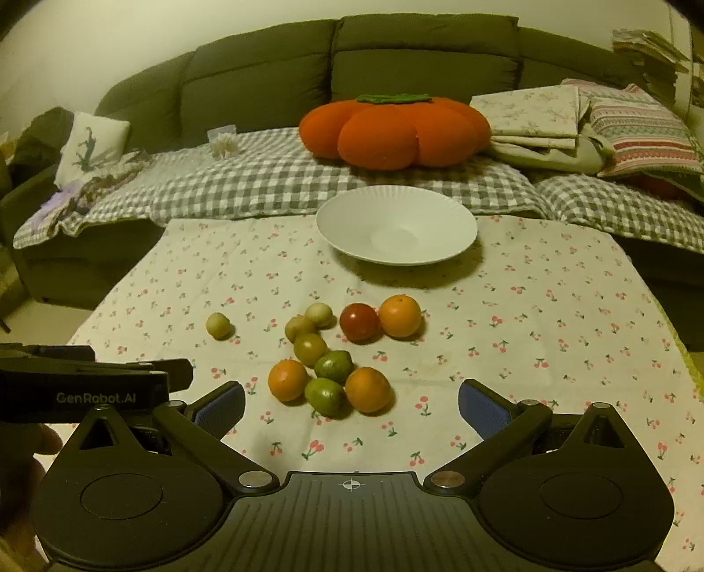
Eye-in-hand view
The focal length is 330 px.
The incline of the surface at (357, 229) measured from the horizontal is 29 deg.
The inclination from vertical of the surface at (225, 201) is 44 deg.
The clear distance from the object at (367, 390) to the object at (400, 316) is 2 in.
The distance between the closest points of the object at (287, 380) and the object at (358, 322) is 2 in.
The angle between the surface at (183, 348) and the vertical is 90 deg.
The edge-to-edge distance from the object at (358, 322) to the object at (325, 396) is 2 in.
